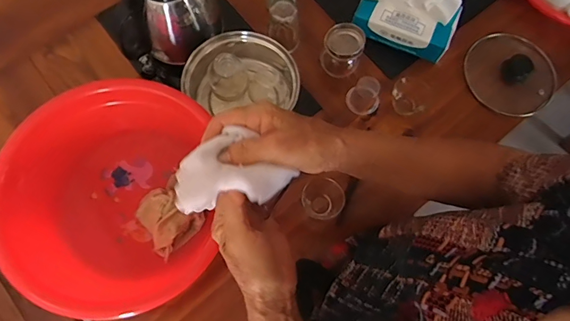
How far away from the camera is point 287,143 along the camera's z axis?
0.347 m

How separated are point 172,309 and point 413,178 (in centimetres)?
37.8

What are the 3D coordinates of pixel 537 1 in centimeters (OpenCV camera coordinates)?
(43.6, -27.4, 72.2)

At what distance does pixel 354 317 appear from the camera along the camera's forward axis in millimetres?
349

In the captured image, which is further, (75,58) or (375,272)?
(75,58)

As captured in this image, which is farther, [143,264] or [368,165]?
[143,264]

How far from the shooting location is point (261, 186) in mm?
344

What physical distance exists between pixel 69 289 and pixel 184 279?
5.37 inches

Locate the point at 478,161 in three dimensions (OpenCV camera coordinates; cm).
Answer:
(18.4, 0.1, 39.8)

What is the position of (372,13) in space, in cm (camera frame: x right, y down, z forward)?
(14.1, -23.8, 67.4)

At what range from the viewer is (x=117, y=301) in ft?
1.636

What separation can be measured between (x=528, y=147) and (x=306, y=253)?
116.2 centimetres

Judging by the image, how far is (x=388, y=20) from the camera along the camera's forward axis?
66.6 cm

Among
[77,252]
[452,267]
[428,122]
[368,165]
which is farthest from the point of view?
[428,122]

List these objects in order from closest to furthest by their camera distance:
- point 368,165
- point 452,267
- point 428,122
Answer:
point 452,267 → point 368,165 → point 428,122

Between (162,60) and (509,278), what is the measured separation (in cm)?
58.2

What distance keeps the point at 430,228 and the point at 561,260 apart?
114 millimetres

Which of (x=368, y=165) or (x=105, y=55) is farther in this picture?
(x=105, y=55)

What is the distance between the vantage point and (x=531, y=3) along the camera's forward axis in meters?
0.732

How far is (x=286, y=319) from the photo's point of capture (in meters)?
0.354

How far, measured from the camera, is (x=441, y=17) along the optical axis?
655 millimetres

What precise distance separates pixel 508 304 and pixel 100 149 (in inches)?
21.72

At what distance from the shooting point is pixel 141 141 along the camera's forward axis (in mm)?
636
